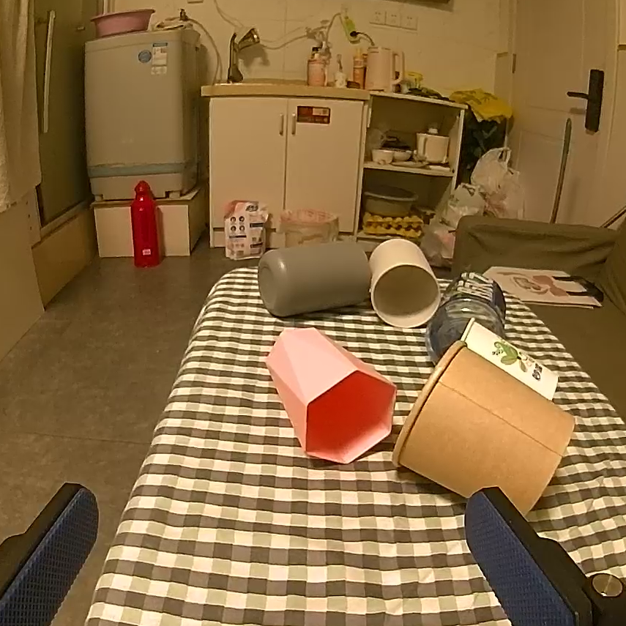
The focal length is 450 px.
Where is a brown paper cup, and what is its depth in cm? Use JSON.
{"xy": [477, 430], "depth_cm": 21.6}
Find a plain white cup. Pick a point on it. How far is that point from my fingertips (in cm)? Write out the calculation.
Where the fingertips would meet: pixel (278, 478), depth ≈ 13.1 cm
Plain white cup: pixel (404, 288), depth ≈ 45.9 cm
Ahead = object depth − fingertip depth = 45.9 − 13.1 = 32.8 cm
Right of the fingertips ≈ 13.2 cm
Down from the fingertips ≈ -11.2 cm
Distance = √(ahead² + right² + down²) = √(32.8² + 13.2² + (-11.2)²) = 37.1 cm
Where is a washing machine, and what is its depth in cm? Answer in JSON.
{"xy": [140, 76], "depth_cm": 157.3}
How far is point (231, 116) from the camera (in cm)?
178.2
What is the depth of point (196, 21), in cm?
183.5
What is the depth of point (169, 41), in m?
1.496
